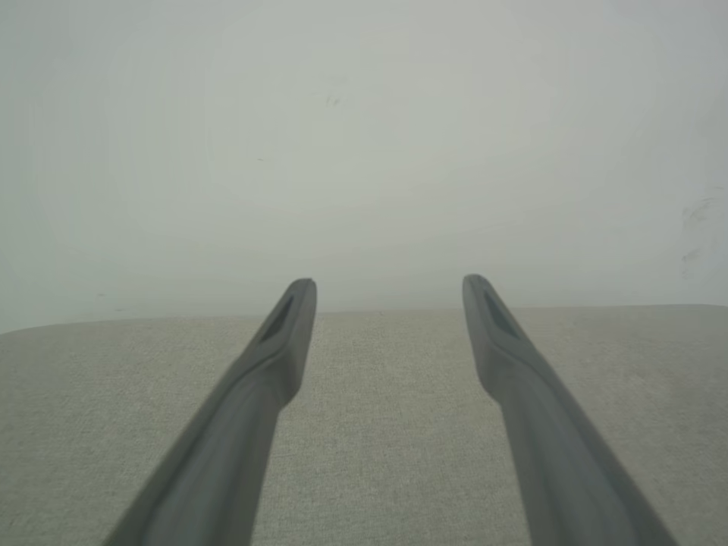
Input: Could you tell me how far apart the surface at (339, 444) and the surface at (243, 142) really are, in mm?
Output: 459
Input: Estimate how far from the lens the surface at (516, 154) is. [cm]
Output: 59.5
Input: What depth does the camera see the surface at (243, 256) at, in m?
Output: 0.640
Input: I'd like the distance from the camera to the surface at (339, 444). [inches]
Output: 11.1
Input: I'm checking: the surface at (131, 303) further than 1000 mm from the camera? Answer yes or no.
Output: no
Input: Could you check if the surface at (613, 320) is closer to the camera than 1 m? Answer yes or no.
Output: yes
